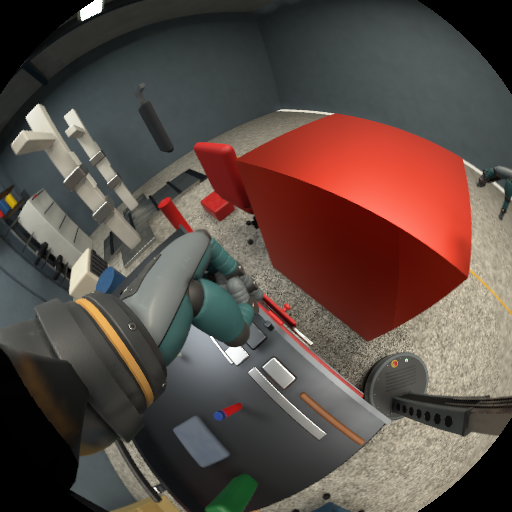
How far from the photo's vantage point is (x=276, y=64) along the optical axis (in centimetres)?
357.6

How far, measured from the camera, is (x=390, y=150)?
58.6cm

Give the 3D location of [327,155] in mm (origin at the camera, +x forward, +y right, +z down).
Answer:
(636, 296, -416)

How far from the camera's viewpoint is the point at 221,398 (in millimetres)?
393

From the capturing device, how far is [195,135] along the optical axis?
161.00 inches

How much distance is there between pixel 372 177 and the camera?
19.77 inches

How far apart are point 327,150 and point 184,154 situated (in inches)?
190.69

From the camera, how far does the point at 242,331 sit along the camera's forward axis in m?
0.117

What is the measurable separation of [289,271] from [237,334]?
1244 millimetres

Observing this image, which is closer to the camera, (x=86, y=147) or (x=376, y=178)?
(x=376, y=178)

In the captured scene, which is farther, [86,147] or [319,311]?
[86,147]

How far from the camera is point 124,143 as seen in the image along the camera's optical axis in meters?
2.973

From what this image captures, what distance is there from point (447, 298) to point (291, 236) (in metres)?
1.556

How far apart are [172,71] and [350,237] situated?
545.3 cm

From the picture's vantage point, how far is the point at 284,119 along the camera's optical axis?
163.95 inches

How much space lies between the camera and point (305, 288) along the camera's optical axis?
1.307 m

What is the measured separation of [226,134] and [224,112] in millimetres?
772

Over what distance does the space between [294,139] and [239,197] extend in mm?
505

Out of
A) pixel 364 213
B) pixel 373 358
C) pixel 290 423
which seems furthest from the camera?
pixel 373 358

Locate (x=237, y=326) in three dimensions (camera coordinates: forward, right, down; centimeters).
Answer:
(10.9, -1.2, 4.5)

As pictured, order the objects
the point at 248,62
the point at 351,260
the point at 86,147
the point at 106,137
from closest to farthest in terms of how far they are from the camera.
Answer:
the point at 351,260 < the point at 86,147 < the point at 106,137 < the point at 248,62

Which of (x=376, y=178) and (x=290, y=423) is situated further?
(x=376, y=178)

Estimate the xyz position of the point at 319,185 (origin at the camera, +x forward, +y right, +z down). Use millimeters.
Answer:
(532, 204, -227)
